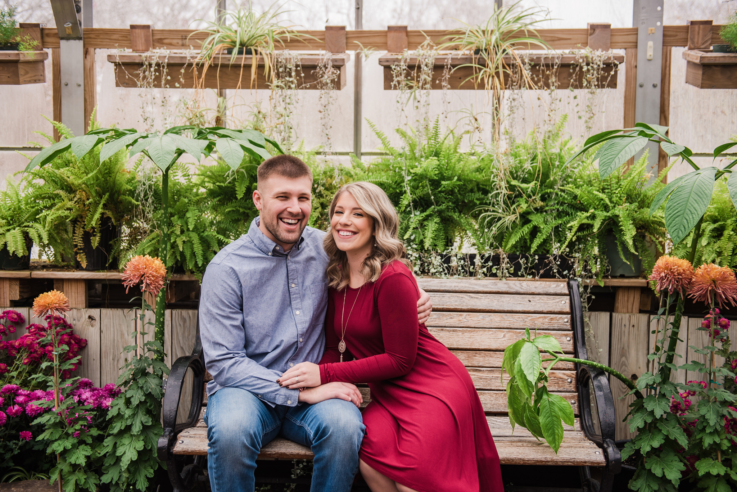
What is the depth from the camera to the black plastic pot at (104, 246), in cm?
316.8
